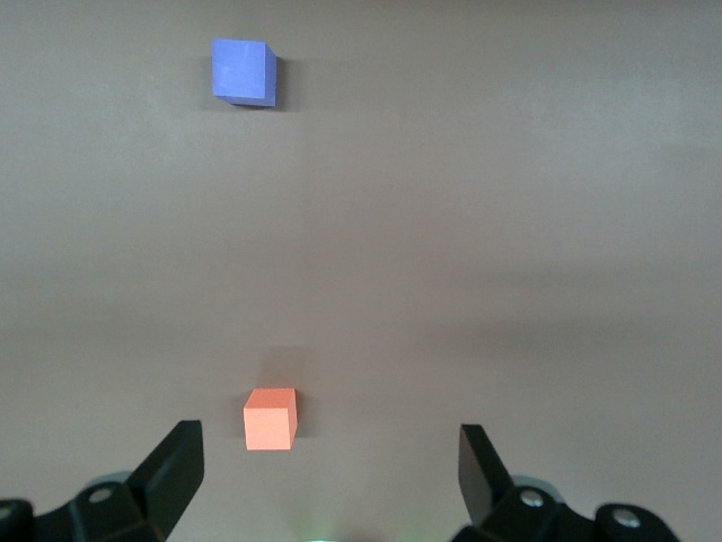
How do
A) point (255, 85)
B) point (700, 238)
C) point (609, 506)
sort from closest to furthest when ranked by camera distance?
point (609, 506) → point (255, 85) → point (700, 238)

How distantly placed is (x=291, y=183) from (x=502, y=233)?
289mm

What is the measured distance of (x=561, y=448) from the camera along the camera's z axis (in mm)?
661

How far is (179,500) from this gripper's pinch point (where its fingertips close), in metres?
0.057

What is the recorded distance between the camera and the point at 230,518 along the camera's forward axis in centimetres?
69.0

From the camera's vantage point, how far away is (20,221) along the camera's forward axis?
58.3 cm

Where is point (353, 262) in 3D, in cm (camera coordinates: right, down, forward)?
(-1.4, -1.4, 59.7)

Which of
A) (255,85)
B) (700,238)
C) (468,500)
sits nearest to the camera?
(468,500)

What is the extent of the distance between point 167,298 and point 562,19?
0.627 meters

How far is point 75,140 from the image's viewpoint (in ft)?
1.839

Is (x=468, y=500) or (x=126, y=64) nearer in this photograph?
(x=468, y=500)

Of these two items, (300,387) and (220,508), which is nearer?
(300,387)

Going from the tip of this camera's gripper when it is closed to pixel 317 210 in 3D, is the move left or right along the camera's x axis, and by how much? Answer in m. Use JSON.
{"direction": "left", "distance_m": 0.051}

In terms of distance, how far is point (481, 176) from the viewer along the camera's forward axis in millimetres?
571

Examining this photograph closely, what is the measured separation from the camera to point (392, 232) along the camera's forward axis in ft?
1.927

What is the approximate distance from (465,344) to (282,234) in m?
0.300

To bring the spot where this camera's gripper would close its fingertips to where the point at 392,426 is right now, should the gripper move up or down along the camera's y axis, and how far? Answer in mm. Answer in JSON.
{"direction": "down", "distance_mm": 170}

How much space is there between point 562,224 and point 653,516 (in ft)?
1.784

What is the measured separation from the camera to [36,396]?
641 mm

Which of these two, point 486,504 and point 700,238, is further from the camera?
point 700,238

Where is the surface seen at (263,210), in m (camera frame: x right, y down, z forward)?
(-0.134, -0.083, 0.581)

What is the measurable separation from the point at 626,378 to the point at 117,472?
2.569ft

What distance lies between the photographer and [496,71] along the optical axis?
542mm

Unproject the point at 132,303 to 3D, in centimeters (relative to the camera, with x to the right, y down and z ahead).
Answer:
(-32.5, 4.3, 61.0)

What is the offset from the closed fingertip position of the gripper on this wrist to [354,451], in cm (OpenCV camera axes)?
(-0.3, 21.1, 49.8)

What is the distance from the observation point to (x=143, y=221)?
58.4 centimetres

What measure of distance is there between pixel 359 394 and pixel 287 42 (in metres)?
0.483
